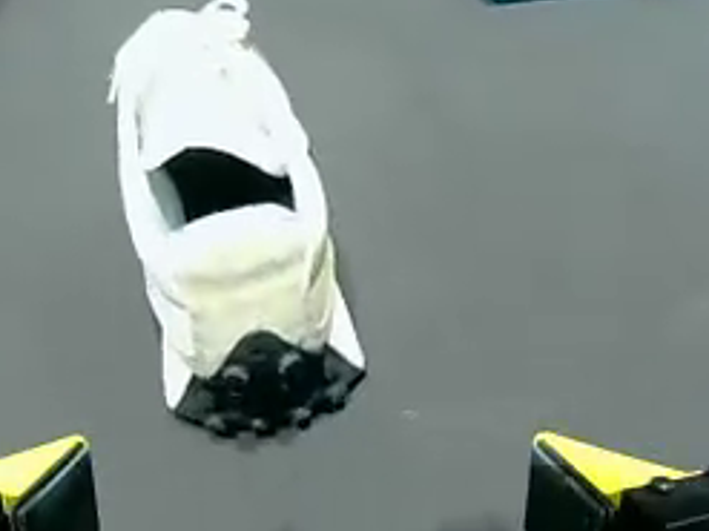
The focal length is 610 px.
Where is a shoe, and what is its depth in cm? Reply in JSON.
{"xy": [231, 219], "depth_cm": 19.4}
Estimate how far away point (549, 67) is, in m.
0.428
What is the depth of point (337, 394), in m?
0.266
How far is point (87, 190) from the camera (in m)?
0.372
